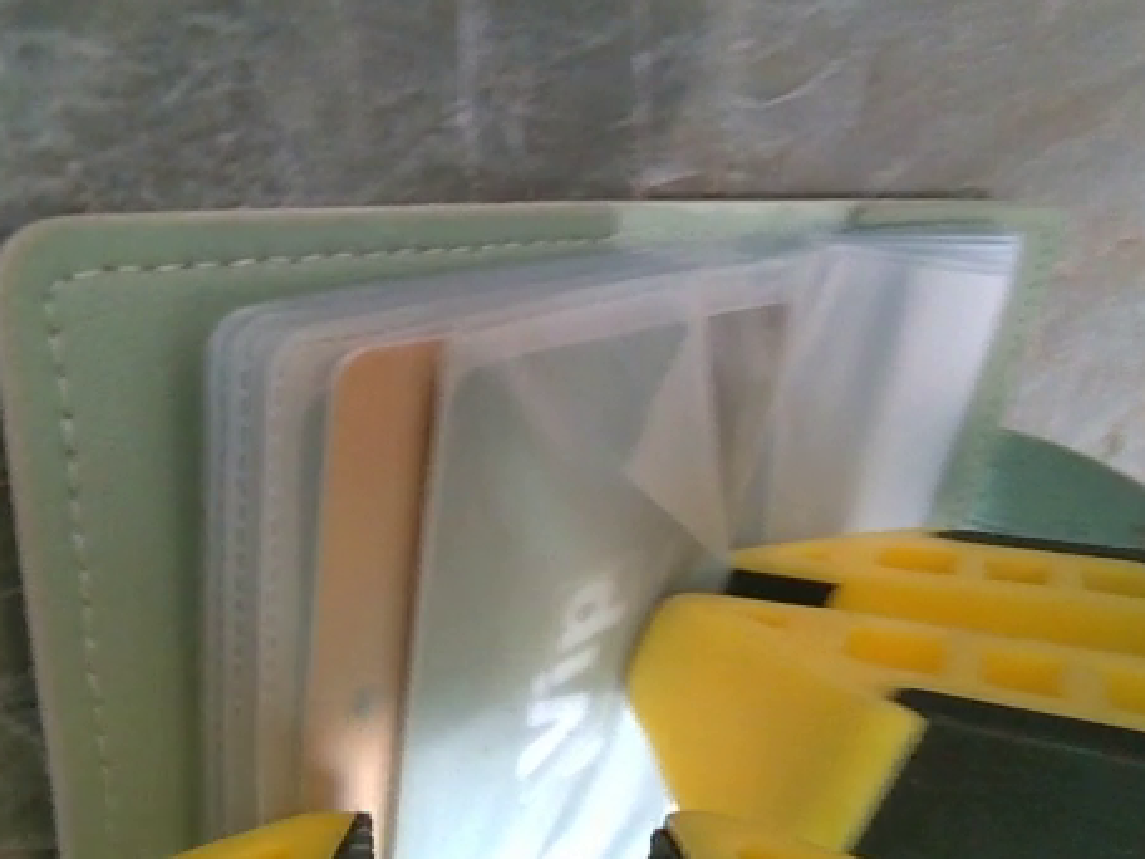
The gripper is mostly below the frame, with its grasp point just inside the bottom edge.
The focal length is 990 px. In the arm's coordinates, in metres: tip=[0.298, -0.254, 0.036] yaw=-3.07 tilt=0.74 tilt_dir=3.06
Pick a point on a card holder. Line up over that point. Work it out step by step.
Card holder: pixel (109, 513)
Where the gripper would land: (408, 762)
Offset right in the image ≈ -0.020 m
Offset up in the image ≈ 0.037 m
Image right, in the arm's axes = (cos(yaw), sin(yaw)) = (cos(-3.07), sin(-3.07)) = (-0.997, -0.072)
Image up, in the arm's axes = (-sin(yaw), cos(yaw)) = (0.072, -0.997)
Move = offset right × image right + offset up × image up = -0.020 × (-0.997, -0.072) + 0.037 × (0.072, -0.997) = (0.023, -0.035) m
Target = tip + move = (0.298, -0.254) + (0.023, -0.035) = (0.321, -0.289) m
Distance to move = √(0.023² + (-0.035)²) = 0.042 m
Lined up before the move (within 0.02 m)? 0.042 ≥ 0.02, so no
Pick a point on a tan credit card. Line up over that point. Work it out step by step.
Tan credit card: pixel (380, 588)
Where the gripper would land: (408, 762)
Offset right in the image ≈ 0.000 m
Offset up in the image ≈ 0.023 m
Image right, in the arm's axes = (cos(yaw), sin(yaw)) = (cos(-3.07), sin(-3.07)) = (-0.997, -0.072)
Image up, in the arm's axes = (-sin(yaw), cos(yaw)) = (0.072, -0.997)
Move = offset right × image right + offset up × image up = 0.000 × (-0.997, -0.072) + 0.023 × (0.072, -0.997) = (0.002, -0.023) m
Target = tip + move = (0.298, -0.254) + (0.002, -0.023) = (0.300, -0.277) m
Distance to move = √(0.002² + (-0.023)²) = 0.023 m
Lined up before the move (within 0.02 m)? 0.023 ≥ 0.02, so no
